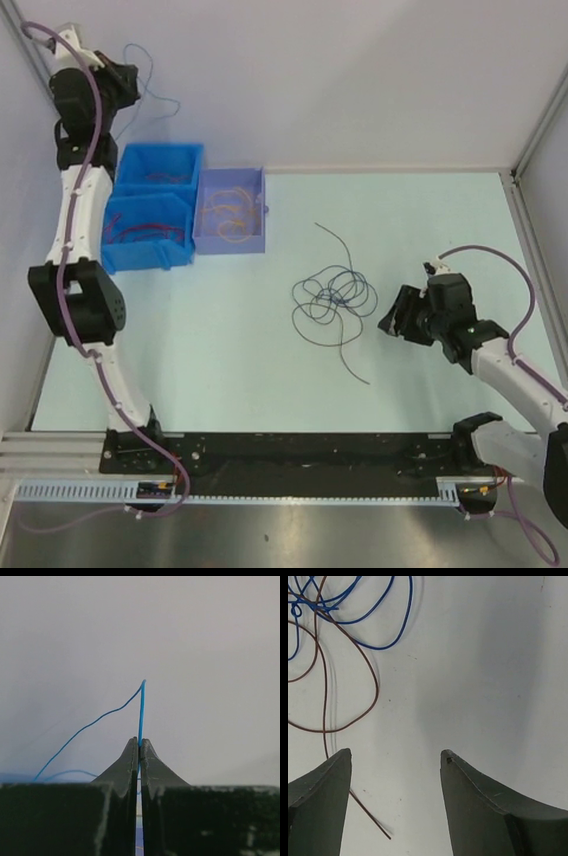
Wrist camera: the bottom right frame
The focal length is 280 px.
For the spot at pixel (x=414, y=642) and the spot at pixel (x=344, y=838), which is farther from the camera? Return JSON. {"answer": "spot at pixel (x=344, y=838)"}
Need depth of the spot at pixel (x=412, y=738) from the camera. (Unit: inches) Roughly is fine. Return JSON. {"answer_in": 8}
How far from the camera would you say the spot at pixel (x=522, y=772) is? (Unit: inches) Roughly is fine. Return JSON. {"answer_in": 7}
